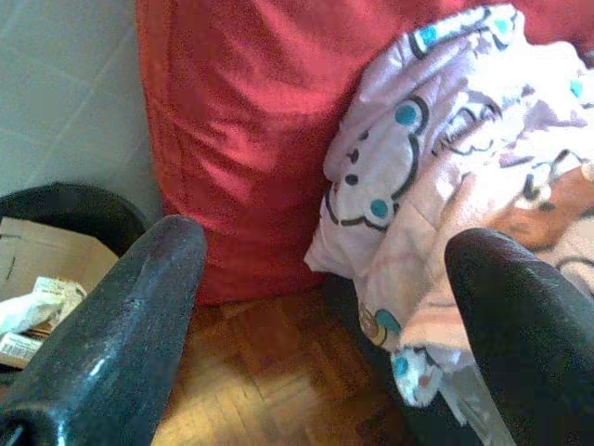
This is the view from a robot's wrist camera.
**Question:** Give the depth of the spot at pixel (378,211) relative to the camera. Give it in millimeters.
**Answer:** 516

**Question:** Find the real distance, not the image one, between the spot at pixel (359,149) and the spot at pixel (550,108). Give it in millimeters.
**Answer:** 248

**Question:** What is the depth value of the spot at pixel (342,14)? Give it in millimeters.
**Answer:** 378

**Question:** What's the z-distance of the spot at pixel (359,149) from the camera? Give it in millimeters.
**Answer:** 532

